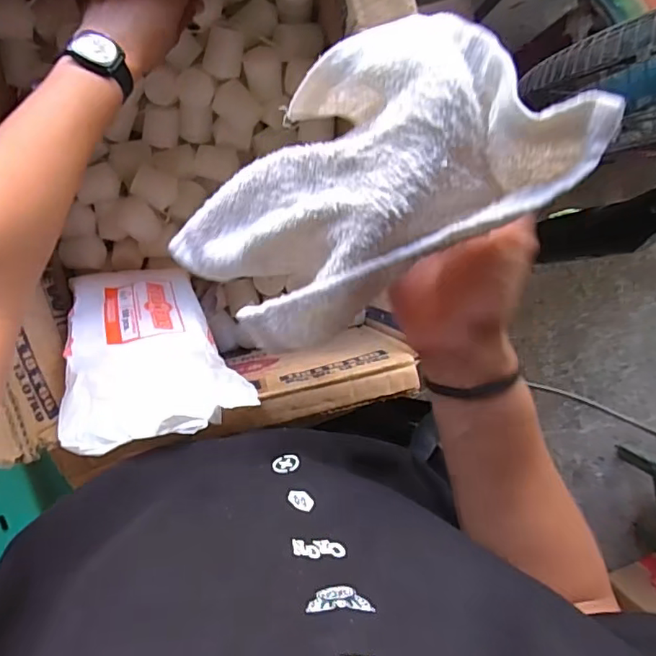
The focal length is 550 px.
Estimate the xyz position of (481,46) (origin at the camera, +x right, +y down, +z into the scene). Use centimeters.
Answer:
(7.3, -13.6, 26.4)

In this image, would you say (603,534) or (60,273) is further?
(603,534)

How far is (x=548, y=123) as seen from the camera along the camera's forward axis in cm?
24.7

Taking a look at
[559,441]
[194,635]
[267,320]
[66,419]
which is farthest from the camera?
[559,441]

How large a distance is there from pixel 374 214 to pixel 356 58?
3.66 inches

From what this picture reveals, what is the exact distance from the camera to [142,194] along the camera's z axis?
1.880 ft

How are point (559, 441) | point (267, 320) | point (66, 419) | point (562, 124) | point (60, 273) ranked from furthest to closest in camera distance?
point (559, 441) > point (60, 273) > point (66, 419) > point (267, 320) > point (562, 124)

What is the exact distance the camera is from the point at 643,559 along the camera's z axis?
164.2cm

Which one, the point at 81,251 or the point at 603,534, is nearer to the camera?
the point at 81,251

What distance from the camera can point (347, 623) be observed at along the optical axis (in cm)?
23.1

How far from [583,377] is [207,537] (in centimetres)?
159.2

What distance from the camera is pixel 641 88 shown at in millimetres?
545

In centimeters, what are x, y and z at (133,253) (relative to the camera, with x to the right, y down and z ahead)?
(-22.6, -8.6, 61.3)

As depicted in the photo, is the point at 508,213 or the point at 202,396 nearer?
the point at 508,213

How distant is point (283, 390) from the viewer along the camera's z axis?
443 millimetres

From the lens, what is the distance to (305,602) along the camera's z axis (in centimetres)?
23.6

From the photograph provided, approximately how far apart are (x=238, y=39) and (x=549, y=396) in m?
1.43

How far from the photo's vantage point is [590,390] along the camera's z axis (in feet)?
5.54

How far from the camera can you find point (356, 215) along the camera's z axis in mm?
274

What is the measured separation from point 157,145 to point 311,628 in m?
0.52

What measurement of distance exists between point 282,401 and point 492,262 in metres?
0.21

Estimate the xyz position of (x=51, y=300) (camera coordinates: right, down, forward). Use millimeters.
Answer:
(-285, -28, 542)

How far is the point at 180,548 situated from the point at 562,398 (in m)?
1.58
